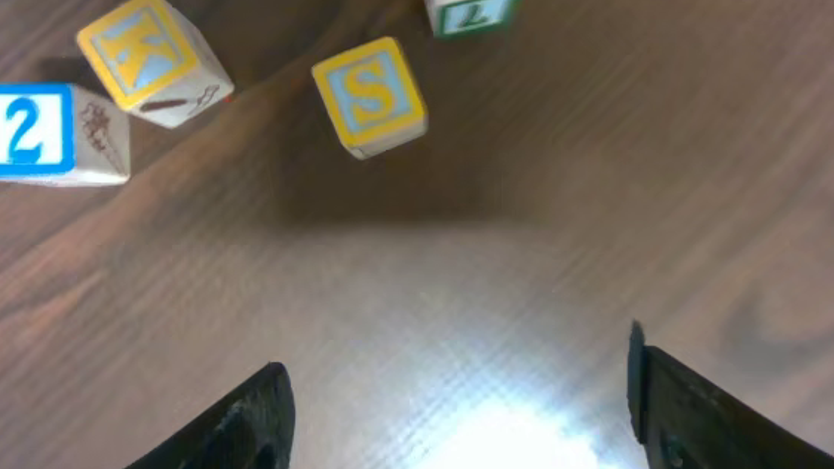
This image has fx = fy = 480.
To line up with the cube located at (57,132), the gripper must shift left.
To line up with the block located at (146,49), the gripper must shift left.
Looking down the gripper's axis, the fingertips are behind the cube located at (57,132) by eight centimetres.
